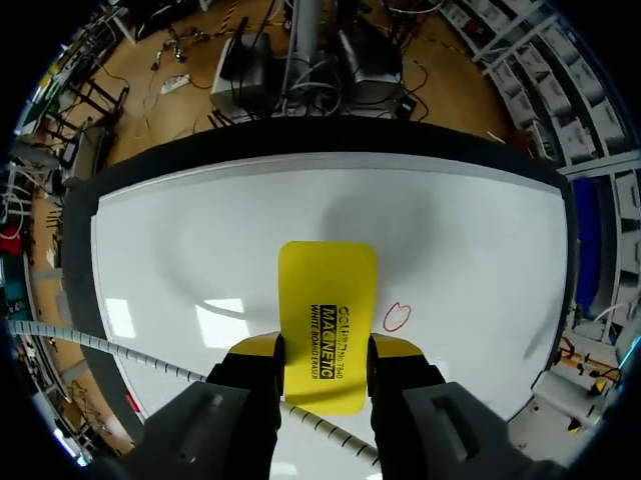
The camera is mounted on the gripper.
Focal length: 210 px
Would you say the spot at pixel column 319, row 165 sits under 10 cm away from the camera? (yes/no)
No.
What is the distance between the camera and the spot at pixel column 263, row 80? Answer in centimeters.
About 60.9 cm.
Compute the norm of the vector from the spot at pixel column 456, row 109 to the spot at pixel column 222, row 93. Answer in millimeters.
About 1476 mm.
